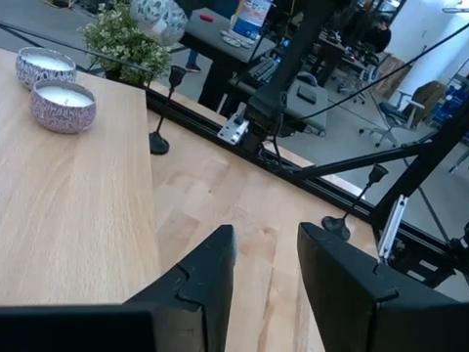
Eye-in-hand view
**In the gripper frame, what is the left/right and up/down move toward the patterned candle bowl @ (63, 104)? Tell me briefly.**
About 7.3in to the left and 0.7in up.

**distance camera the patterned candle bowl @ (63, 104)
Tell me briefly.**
Looks like 12.7in.

